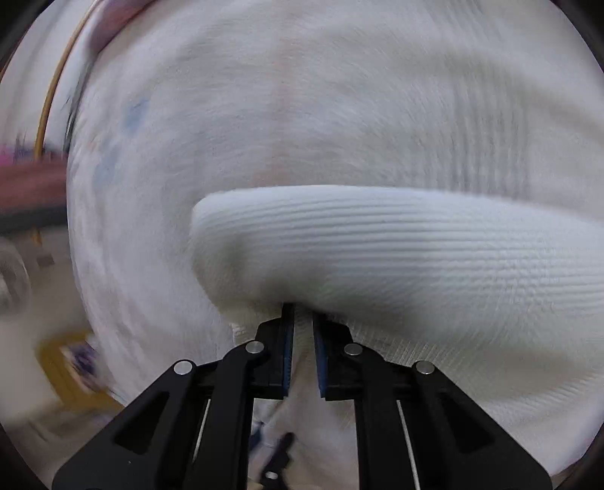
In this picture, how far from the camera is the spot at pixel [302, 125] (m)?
0.114 m.
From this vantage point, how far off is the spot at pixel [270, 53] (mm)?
114 mm.
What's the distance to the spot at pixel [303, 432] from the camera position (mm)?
168 mm.
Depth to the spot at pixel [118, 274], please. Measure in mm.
251 mm.
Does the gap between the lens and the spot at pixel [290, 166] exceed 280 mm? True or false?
False.
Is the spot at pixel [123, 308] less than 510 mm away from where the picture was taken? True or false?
True.
